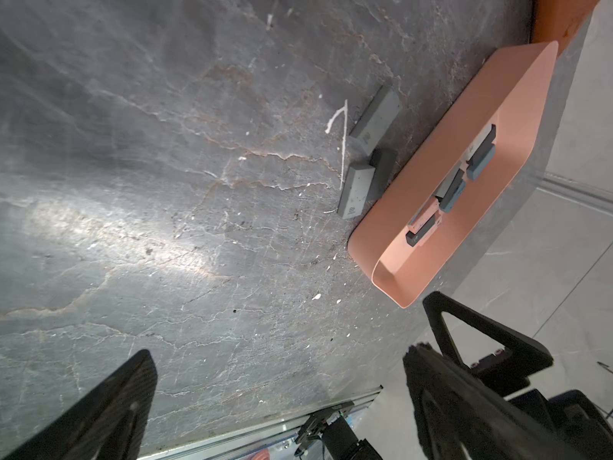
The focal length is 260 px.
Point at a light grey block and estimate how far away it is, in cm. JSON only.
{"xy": [360, 174], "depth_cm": 21.6}
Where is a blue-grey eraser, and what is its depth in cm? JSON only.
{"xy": [477, 165], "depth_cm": 34.8}
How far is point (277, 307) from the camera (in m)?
0.26
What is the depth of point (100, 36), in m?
0.10
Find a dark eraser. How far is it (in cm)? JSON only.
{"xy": [383, 160], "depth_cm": 22.3}
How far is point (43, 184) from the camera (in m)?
0.11
